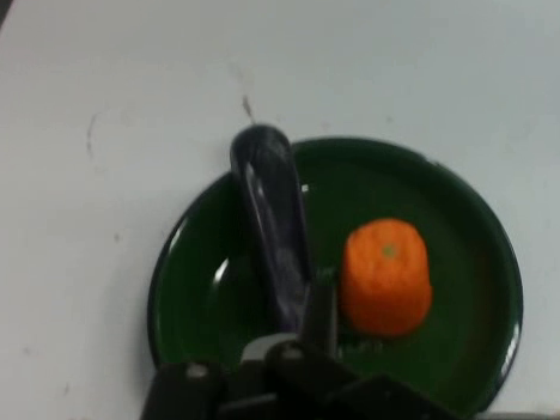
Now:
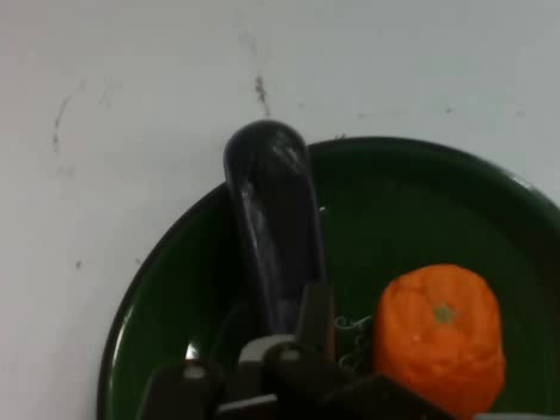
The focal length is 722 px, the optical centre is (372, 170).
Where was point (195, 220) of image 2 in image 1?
[209, 198]
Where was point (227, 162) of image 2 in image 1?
[233, 154]
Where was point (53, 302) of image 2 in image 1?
[100, 263]
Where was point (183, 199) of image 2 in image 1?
[193, 187]
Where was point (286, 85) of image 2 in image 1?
[266, 103]
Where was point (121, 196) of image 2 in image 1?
[145, 187]
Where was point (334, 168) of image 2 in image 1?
[307, 160]
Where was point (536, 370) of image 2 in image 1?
[453, 293]
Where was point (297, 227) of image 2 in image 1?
[286, 197]
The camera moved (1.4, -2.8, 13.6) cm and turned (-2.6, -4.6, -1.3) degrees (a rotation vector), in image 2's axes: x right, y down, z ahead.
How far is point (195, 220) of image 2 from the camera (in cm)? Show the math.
Same point in image 1: (209, 198)
Lens distortion: small
Without the rotation = (209, 198) rotated by (2.6, 4.6, 1.3) degrees = (269, 162)
Disparity in x = 269 - 195 = 74 px
Pixels from centre = 269 - 372 = -103 px
Depth = (focal length * move right - pixels from centre * move ahead) / disparity = (722 * 1.4 - (-103) * 13.6) / 74 = (1010.8 - (-1400.8)) / 74 = 2411.6 / 74 = 32.6 cm
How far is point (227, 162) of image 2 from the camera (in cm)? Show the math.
Same point in image 1: (233, 154)
Lens distortion: small
Without the rotation = (233, 154) rotated by (2.6, 4.6, 1.3) degrees = (293, 119)
Disparity in x = 293 - 227 = 66 px
Pixels from centre = 293 - 372 = -79 px
Depth = (focal length * move right - pixels from centre * move ahead) / disparity = (722 * 1.4 - (-79) * 13.6) / 66 = (1010.8 - (-1074.4)) / 66 = 2085.2 / 66 = 31.6 cm
